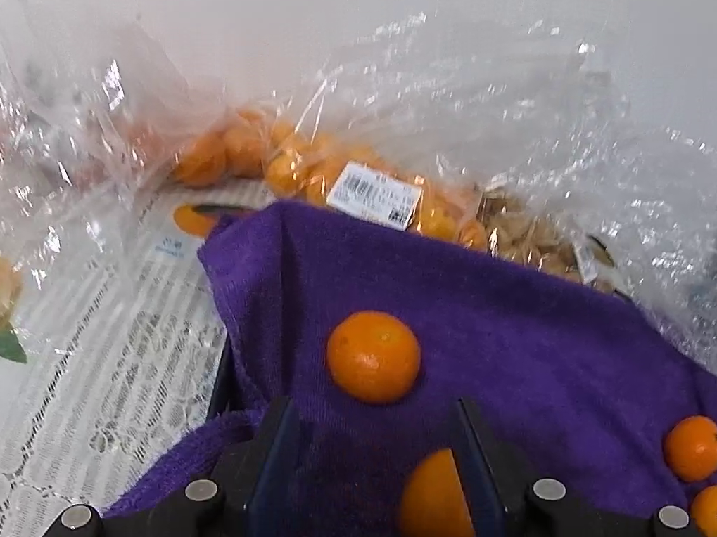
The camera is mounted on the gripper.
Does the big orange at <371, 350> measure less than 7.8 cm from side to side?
Yes
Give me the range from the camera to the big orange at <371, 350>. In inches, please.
6.8 in
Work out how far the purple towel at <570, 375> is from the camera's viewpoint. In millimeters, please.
243 mm
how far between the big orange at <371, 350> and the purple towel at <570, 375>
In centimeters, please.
14.3 cm
